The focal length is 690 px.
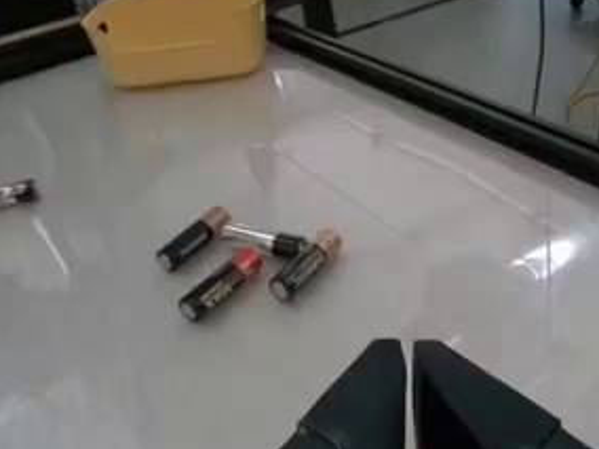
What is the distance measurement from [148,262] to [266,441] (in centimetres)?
15.4

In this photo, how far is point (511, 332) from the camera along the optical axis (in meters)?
0.297

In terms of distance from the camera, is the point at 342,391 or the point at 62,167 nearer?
the point at 342,391

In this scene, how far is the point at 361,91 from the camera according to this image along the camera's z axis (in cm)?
54.5

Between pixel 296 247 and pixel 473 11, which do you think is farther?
pixel 473 11

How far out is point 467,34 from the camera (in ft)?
10.191

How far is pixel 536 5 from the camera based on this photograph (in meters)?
3.304

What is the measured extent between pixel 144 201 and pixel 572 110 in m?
2.195

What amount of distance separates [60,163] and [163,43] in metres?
0.192

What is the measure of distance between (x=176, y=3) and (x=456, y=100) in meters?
0.304

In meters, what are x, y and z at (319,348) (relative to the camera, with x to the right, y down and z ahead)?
(0.010, 0.057, 0.308)

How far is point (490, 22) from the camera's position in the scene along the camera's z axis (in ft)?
10.481

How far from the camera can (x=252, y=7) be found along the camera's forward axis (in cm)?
59.6

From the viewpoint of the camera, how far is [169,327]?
33.6 centimetres

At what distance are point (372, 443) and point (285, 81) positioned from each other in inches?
21.36

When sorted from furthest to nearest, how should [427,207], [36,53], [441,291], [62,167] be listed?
1. [36,53]
2. [62,167]
3. [427,207]
4. [441,291]

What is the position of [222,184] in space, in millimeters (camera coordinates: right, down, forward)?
(-49, -26, 452)

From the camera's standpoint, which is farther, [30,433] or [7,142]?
[7,142]

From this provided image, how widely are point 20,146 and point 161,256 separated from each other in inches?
9.67

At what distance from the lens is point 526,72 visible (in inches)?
104.45

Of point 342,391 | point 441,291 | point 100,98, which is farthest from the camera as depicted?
point 100,98

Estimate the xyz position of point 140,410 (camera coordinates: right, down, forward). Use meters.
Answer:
(-0.067, 0.079, 0.293)

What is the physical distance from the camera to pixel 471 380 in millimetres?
86
